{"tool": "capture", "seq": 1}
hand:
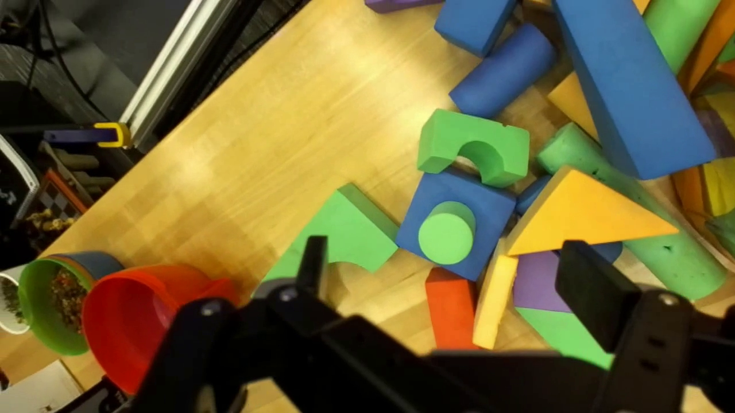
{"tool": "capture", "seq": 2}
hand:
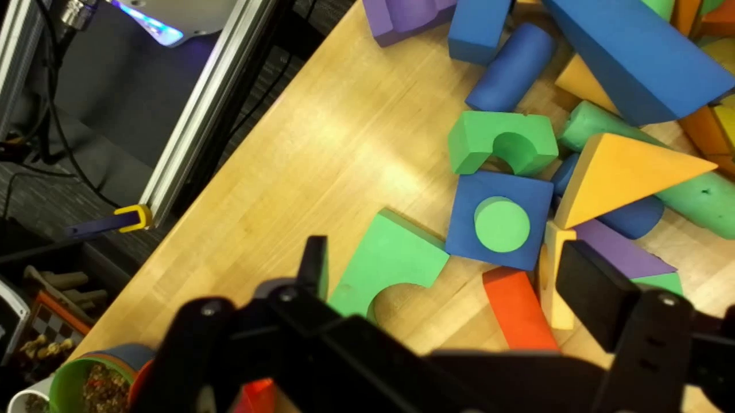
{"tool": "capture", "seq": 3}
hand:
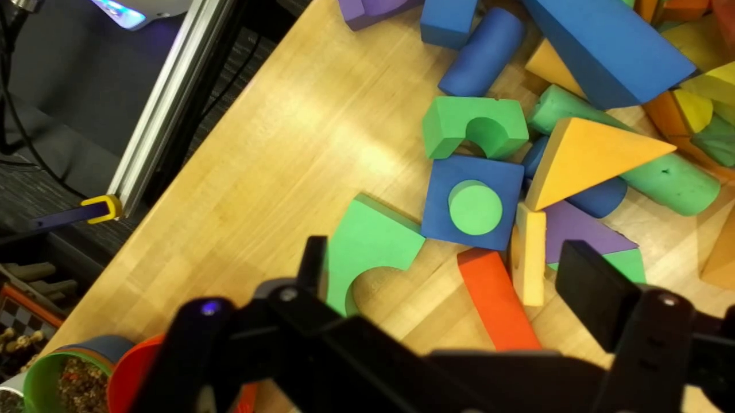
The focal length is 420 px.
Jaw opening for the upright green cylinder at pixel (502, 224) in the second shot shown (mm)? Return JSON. {"value_mm": 39}
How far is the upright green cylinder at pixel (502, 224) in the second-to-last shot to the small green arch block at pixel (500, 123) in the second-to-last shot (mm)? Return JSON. {"value_mm": 83}
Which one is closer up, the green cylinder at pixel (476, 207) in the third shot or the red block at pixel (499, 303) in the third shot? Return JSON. {"value": "green cylinder"}
